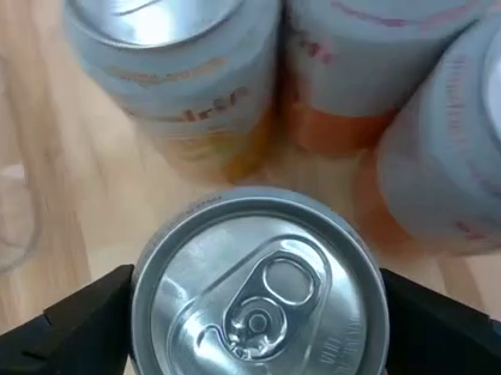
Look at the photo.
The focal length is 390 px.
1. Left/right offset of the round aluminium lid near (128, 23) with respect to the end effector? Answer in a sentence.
Laterally, the round aluminium lid near (128, 23) lies away from the gripper tips by 1.4 inches to the left.
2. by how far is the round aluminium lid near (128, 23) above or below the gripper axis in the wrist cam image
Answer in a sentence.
For the arm to point straight at the round aluminium lid near (128, 23), its up/down shift in the gripper's own frame is 2.7 inches up.
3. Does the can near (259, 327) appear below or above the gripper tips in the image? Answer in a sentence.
In the image, the can near (259, 327) is below the gripper tips.
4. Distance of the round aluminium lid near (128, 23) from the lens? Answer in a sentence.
The round aluminium lid near (128, 23) has a depth from the camera of 4.1 inches.
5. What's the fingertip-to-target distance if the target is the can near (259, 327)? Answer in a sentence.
Distance from the claw tips to the can near (259, 327) is estimated at 1.0 inches.
